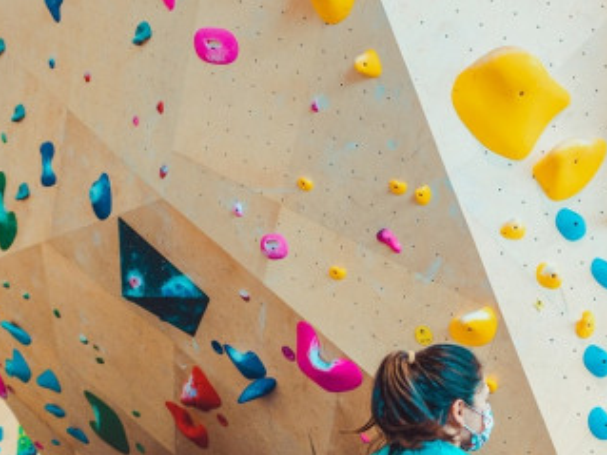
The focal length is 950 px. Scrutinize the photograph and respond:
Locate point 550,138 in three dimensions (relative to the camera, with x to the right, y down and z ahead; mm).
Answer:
(1055, -379, 3975)

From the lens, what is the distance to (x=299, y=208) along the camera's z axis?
170 inches

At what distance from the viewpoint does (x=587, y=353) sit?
397 cm

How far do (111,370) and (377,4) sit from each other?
3.10m

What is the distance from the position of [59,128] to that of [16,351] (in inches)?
83.1

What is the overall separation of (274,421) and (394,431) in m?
3.44

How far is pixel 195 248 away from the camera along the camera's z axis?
15.7ft

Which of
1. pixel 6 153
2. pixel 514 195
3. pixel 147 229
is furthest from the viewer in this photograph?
pixel 6 153

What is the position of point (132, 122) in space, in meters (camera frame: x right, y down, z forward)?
(-0.84, -0.52, 4.93)

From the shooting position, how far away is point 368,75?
13.0 feet

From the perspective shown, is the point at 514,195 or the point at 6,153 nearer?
the point at 514,195

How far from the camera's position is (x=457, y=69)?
12.9 ft

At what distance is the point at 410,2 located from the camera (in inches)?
154

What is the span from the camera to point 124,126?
196 inches

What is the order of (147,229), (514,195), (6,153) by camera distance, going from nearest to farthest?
(514,195) → (147,229) → (6,153)

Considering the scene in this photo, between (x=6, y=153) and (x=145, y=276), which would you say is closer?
(x=145, y=276)

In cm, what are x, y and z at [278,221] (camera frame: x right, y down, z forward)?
(-10, -2, 439)

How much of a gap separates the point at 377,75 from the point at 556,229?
996 millimetres

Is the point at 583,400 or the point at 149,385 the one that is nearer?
the point at 583,400

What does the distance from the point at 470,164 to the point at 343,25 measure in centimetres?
79

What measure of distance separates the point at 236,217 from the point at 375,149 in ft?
2.68

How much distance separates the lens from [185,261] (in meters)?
4.89

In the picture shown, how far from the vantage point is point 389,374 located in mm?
1719
